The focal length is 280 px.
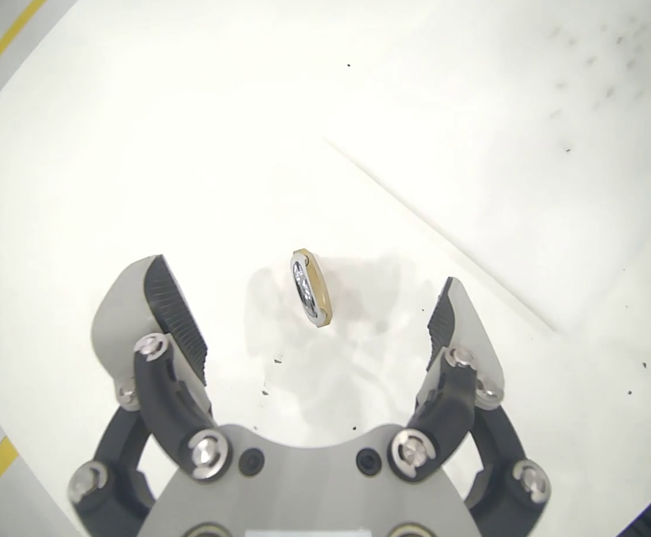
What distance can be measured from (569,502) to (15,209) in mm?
469

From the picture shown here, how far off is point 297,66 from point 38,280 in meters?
0.255

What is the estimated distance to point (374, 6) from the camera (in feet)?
0.612

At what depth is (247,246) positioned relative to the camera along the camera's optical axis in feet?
0.621

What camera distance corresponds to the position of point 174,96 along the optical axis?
195 mm

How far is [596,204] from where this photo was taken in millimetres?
173

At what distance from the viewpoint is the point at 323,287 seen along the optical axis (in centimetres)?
16.4

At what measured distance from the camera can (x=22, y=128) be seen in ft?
0.665

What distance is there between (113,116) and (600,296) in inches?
14.35

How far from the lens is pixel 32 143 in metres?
0.202

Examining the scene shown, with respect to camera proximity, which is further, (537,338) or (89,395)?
(89,395)

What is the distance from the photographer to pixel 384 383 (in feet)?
0.597

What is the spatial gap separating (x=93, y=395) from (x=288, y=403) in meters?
0.151

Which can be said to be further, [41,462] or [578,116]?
[41,462]

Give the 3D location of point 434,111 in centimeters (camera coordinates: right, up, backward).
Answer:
(7.1, 10.3, -18.2)

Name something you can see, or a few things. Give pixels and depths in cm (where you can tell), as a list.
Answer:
- brass padlock (311,288)
- counter (188,137): 19.4 cm

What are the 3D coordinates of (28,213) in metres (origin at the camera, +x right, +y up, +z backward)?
(-0.238, 0.044, -0.201)

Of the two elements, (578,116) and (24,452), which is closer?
(578,116)
